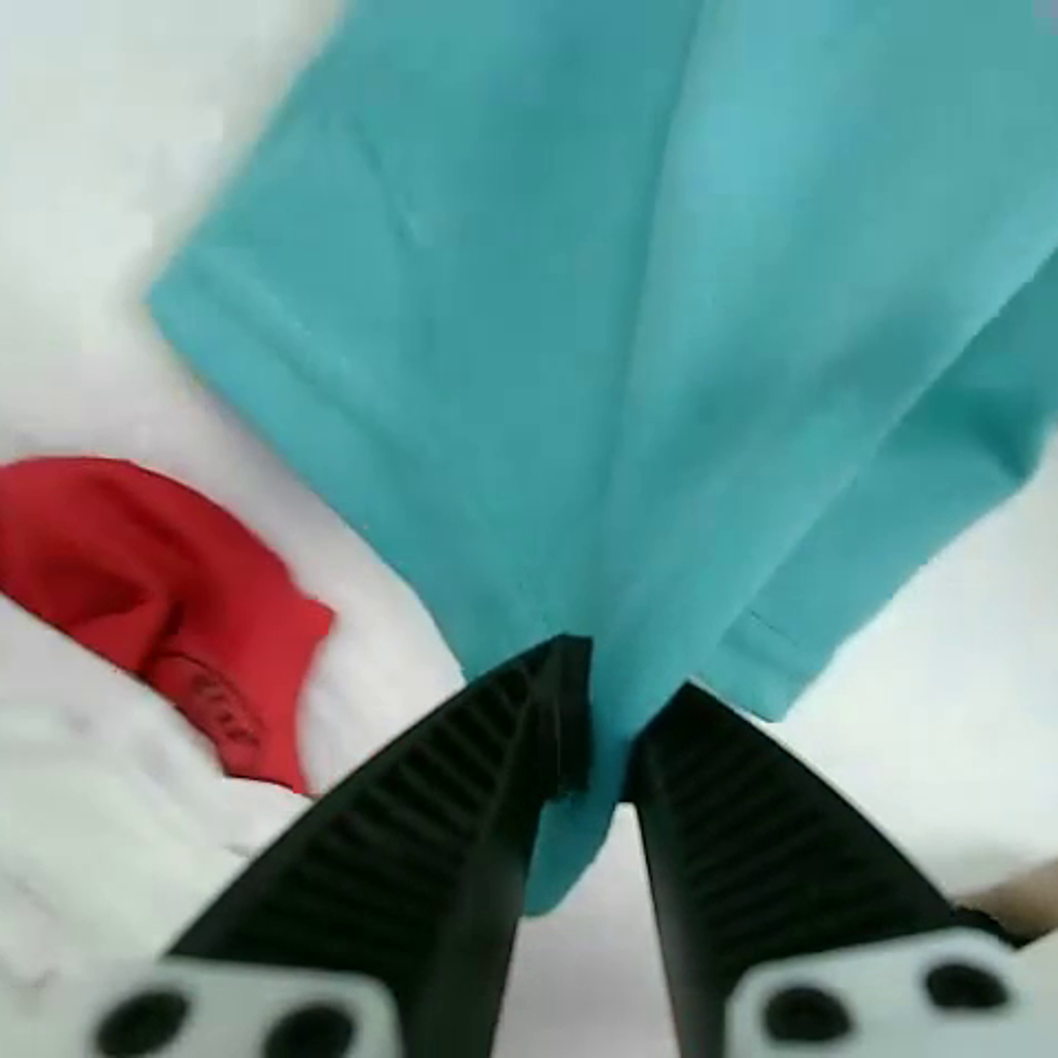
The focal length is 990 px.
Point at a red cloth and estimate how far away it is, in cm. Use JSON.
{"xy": [100, 545], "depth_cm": 19.0}
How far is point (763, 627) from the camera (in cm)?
21.5
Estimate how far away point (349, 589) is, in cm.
21.5
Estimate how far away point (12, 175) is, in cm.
18.2
